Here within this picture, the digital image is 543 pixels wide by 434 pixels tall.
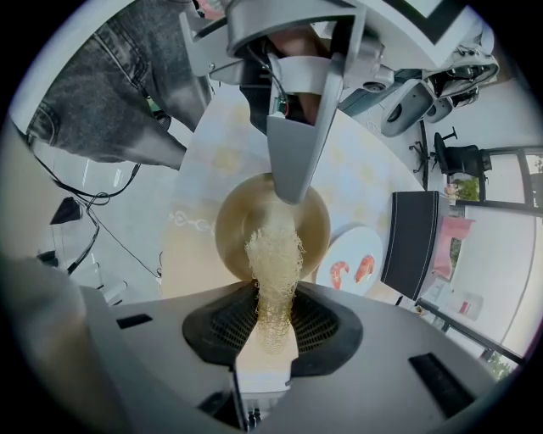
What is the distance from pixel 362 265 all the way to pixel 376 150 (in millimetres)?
227

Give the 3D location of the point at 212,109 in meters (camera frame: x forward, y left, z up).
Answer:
(0.139, 0.087, 0.155)

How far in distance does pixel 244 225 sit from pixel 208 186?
0.228 feet

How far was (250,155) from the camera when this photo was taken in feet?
0.517

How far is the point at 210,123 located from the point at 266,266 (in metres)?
0.192

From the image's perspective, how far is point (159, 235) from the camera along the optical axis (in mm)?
782

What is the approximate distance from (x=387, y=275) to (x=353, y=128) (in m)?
0.314

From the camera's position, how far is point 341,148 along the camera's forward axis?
182 mm

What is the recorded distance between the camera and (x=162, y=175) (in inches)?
29.20

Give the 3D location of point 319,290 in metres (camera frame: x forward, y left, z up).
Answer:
(0.081, -0.032, -0.051)

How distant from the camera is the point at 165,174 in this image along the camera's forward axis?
74.7cm

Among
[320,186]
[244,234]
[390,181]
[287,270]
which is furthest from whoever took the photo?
[390,181]

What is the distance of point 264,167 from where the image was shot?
163mm

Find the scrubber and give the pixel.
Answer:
(273, 250)

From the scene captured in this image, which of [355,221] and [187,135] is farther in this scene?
[187,135]

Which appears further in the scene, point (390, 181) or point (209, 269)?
point (390, 181)

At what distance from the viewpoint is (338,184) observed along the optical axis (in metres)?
0.186

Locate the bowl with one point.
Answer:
(233, 223)

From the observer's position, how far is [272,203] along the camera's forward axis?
0.515ft
